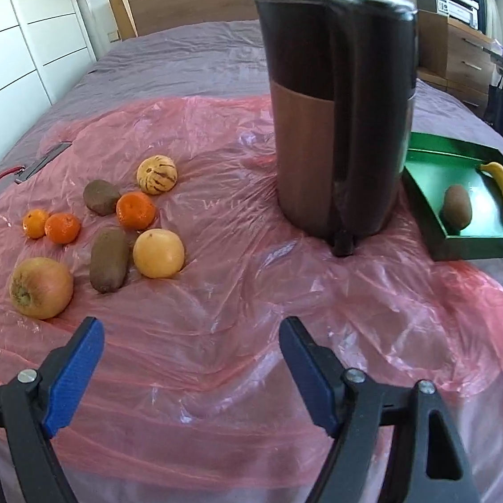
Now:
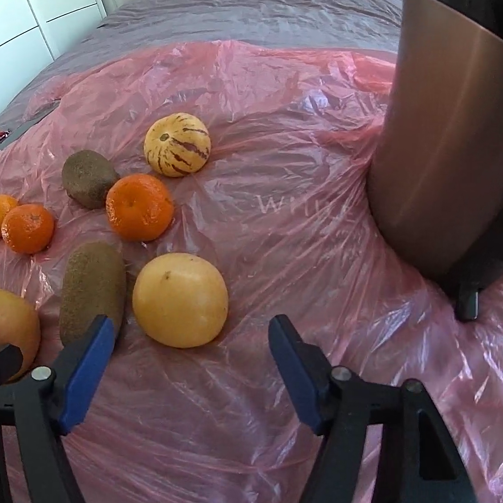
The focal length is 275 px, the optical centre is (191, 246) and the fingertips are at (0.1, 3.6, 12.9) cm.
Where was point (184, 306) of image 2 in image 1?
[161, 252]
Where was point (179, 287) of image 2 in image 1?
[158, 242]
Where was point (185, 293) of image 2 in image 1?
[161, 245]
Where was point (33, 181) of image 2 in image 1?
[60, 200]
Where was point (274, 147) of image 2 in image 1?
[215, 171]
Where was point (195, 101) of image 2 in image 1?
[168, 145]
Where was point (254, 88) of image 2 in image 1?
[208, 134]
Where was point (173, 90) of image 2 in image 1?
[154, 137]
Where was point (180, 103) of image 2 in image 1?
[158, 147]
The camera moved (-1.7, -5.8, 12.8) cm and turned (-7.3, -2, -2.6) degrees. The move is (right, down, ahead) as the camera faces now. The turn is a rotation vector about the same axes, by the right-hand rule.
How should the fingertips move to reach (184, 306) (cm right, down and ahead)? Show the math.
Match in image 1: (161, 252)
Lens distortion: small
With the camera's turn undone = (161, 252) rotated by (7.3, 2, 2.6) degrees = (171, 216)
Disparity in y = 216 - 306 = -90 px
Pixels from centre = 216 - 246 = -30 px
Depth = (focal length * move down - pixels from centre * move ahead) / disparity = (275 * (-5.8) - (-30) * 12.8) / (-90) = (-1595 - (-384)) / (-90) = -1211 / (-90) = 13.5 cm
Right of the camera = (x - centre x) * depth / focal length = (184 - 191) * 13.5 / 275 = -0.3 cm
Down from the camera = (y - centre y) * depth / focal length = (306 - 246) * 13.5 / 275 = 2.9 cm
From the fingertips = (right, down, depth) - fingertips = (-0.3, 2.9, 13.5) - (0.1, 3.6, 12.9) = (-0.4, -0.7, 0.6) cm
Would closing now pinch that exact spot? maybe
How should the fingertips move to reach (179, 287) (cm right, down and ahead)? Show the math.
Match in image 1: (158, 242)
Lens distortion: small
With the camera's turn undone = (158, 242) rotated by (7.3, 2, 2.6) degrees = (168, 205)
Disparity in y = 205 - 287 = -82 px
Pixels from centre = 205 - 246 = -41 px
Depth = (focal length * move down - pixels from centre * move ahead) / disparity = (275 * (-5.8) - (-41) * 12.8) / (-82) = (-1595 - (-524.8)) / (-82) = -1070.2 / (-82) = 13.1 cm
Right of the camera = (x - centre x) * depth / focal length = (179 - 191) * 13.1 / 275 = -0.6 cm
Down from the camera = (y - centre y) * depth / focal length = (287 - 246) * 13.1 / 275 = 2.0 cm
From the fingertips = (right, down, depth) - fingertips = (-0.6, 2.0, 13.1) - (0.1, 3.6, 12.9) = (-0.7, -1.6, 0.2) cm
Would closing now pinch that exact spot? maybe
